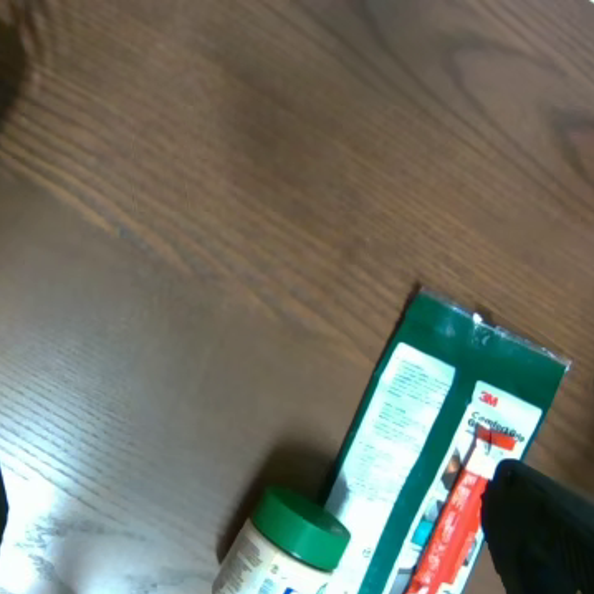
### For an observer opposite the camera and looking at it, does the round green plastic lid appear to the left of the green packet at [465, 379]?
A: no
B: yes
A

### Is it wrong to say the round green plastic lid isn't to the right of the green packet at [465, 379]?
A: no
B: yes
A

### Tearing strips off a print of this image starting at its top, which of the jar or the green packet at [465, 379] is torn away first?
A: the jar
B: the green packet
B

